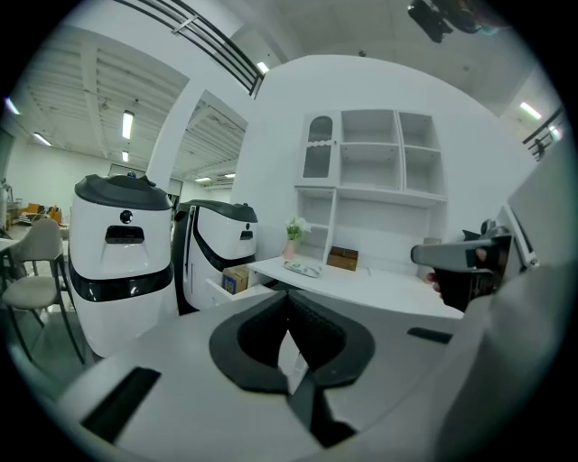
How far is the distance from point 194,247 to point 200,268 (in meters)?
0.151

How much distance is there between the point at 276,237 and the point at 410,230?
3.580 feet

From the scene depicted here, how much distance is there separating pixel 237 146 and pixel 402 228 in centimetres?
333.7

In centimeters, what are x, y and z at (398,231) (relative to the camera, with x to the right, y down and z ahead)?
(78.6, 3.5, 79.5)

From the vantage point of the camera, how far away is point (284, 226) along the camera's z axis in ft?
4.090

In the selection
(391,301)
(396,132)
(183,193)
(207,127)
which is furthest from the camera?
(183,193)

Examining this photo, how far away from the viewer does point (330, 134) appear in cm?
82.7

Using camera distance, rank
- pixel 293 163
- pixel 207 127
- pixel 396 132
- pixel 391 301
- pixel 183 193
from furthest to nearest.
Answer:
pixel 183 193, pixel 207 127, pixel 293 163, pixel 396 132, pixel 391 301

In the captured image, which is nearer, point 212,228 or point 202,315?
point 202,315

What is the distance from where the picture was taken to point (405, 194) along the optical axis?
62.2cm

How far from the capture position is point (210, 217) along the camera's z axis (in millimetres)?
856

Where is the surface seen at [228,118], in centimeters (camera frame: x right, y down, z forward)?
(-81.1, -153.0, 154.2)

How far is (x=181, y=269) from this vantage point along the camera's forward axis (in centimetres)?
88.3

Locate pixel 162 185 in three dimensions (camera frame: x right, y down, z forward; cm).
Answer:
(-109.8, -36.4, 92.8)

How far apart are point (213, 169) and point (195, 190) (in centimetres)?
171.4

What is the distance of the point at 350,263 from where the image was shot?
790 mm

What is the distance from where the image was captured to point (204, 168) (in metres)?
3.972

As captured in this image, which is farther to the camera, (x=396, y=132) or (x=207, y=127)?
(x=207, y=127)

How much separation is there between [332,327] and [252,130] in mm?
2089

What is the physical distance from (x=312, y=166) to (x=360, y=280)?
2.507ft

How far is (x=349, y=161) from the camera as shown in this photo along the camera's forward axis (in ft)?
3.221

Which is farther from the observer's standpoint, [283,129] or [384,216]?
[283,129]

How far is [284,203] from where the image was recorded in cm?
126.6
